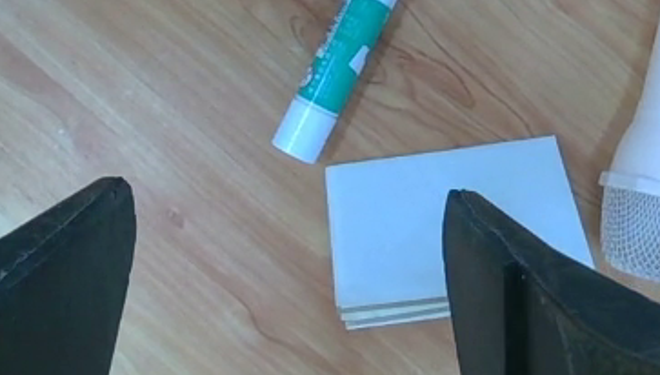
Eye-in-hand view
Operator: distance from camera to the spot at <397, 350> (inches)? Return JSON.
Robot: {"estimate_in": 13.0}
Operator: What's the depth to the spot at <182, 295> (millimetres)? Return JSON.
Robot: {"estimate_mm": 338}
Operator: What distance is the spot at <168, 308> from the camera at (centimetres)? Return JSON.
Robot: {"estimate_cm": 33.9}
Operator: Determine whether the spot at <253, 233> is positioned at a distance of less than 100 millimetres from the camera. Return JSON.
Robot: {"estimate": false}
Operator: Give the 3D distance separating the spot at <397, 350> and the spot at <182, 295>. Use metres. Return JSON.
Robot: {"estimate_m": 0.093}
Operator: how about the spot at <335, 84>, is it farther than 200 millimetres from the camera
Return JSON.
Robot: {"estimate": true}
